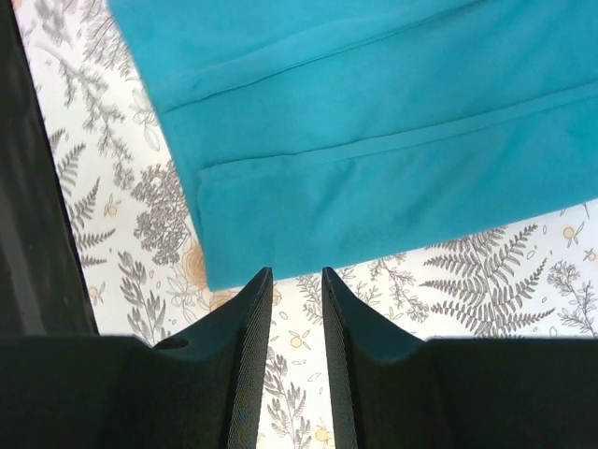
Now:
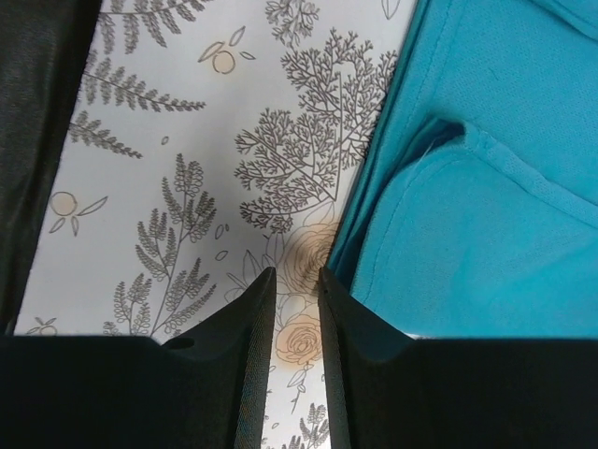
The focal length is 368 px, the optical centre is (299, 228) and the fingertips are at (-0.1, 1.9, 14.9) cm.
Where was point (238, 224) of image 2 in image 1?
[156, 267]
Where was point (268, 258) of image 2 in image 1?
[179, 276]
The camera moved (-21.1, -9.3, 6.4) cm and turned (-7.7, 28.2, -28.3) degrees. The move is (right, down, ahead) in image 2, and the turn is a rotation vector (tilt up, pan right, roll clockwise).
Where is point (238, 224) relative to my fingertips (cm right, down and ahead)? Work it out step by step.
Same point in image 1: (156, 267)
Lens distortion: small
Without the rotation = (156, 267) rotated by (7.7, -28.2, 28.3) degrees = (-113, 62)
Parallax in x = -113 - 238 = -351 px
Pixels from centre = -113 - 299 = -412 px
Depth = (focal length * move right - pixels from centre * move ahead) / parallax = (368 * (-21.1) - (-412) * 6.4) / (-351) = (-7764.8 - (-2636.8)) / (-351) = -5128 / (-351) = 14.6 cm
Right of the camera = (x - centre x) * depth / focal length = (238 - 299) * 14.6 / 368 = -2.4 cm
Down from the camera = (y - centre y) * depth / focal length = (224 - 228) * 14.6 / 368 = -0.2 cm
From the fingertips = (right, down, depth) - fingertips = (-2.4, -0.2, 14.6) - (-0.1, 1.9, 14.9) = (-2.3, -2.1, -0.3) cm
Between the fingers? maybe
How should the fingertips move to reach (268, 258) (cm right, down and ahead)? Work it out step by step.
Same point in image 1: (179, 276)
Lens distortion: small
Without the rotation = (179, 276) rotated by (7.7, -28.2, 28.3) degrees = (-77, 93)
Parallax in x = -77 - 268 = -345 px
Pixels from centre = -77 - 299 = -376 px
Depth = (focal length * move right - pixels from centre * move ahead) / parallax = (368 * (-21.1) - (-376) * 6.4) / (-345) = (-7764.8 - (-2406.4)) / (-345) = -5358.4 / (-345) = 15.5 cm
Right of the camera = (x - centre x) * depth / focal length = (268 - 299) * 15.5 / 368 = -1.3 cm
Down from the camera = (y - centre y) * depth / focal length = (258 - 228) * 15.5 / 368 = 1.3 cm
From the fingertips = (right, down, depth) - fingertips = (-1.3, 1.3, 15.5) - (-0.1, 1.9, 14.9) = (-1.2, -0.6, 0.6) cm
Between the fingers? maybe
